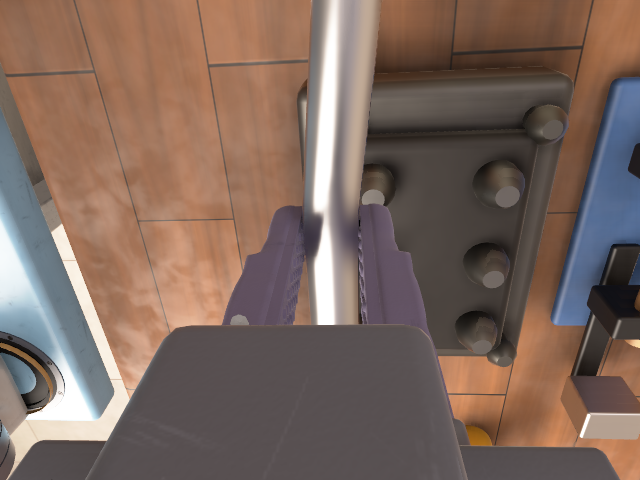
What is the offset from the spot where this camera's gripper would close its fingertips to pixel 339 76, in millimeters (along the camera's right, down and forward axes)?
(1, -40, -46)

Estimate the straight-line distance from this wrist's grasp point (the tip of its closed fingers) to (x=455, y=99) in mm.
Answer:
163

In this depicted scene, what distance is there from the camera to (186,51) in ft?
1.07

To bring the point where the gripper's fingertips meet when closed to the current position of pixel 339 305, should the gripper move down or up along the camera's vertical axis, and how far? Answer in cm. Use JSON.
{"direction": "down", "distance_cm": 3.0}

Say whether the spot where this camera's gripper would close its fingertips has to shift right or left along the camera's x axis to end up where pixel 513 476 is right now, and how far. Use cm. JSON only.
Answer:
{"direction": "right", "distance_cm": 2.0}

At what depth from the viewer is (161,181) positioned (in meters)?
0.38

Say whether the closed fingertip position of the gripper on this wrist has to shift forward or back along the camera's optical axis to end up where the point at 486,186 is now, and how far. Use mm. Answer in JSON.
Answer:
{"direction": "forward", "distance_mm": 99}

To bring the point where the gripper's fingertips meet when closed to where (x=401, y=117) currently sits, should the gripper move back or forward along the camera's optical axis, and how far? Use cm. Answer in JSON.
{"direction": "forward", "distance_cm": 12.0}

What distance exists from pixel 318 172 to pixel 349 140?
14 millimetres

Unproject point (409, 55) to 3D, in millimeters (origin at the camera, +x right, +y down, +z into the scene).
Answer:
(65, -134, 317)

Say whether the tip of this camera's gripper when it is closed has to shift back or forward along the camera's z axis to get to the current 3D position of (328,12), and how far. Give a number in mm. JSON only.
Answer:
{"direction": "back", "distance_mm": 52}

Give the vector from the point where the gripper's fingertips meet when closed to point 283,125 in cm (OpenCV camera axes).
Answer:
(-3.4, -8.5, 18.0)

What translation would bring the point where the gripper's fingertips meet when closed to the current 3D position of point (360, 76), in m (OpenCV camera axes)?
(0.007, -0.041, -0.044)

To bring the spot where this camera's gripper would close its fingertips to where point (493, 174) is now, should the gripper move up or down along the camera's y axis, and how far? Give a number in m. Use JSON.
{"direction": "up", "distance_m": 0.034}

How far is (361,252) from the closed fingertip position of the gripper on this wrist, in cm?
3.2

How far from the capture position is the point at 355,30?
117 millimetres

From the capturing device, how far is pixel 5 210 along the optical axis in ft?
1.30

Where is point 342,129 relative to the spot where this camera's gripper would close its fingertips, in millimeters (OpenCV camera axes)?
(2, -27, -38)

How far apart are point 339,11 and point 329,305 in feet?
0.32
